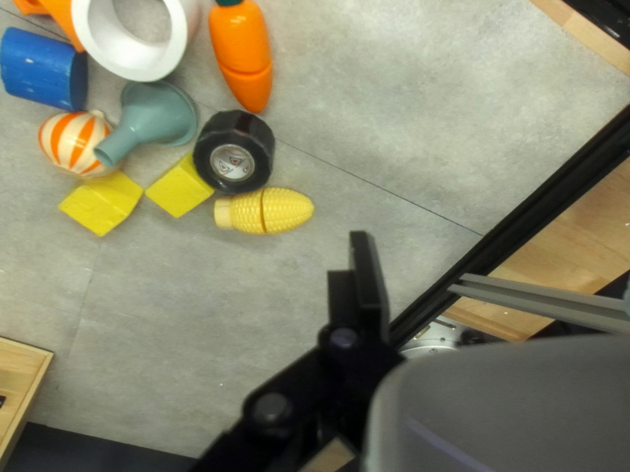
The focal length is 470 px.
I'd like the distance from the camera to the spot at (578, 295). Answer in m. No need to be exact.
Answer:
Close to 0.30m.
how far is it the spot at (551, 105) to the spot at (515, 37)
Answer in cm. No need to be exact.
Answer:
About 6cm.
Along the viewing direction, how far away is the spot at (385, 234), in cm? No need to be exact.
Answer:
The camera is 42cm from the spot at (385, 234).
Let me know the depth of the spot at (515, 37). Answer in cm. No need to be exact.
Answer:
The depth is 30cm.
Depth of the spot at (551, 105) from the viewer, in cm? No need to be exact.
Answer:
Approximately 32cm.
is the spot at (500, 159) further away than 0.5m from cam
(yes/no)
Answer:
no
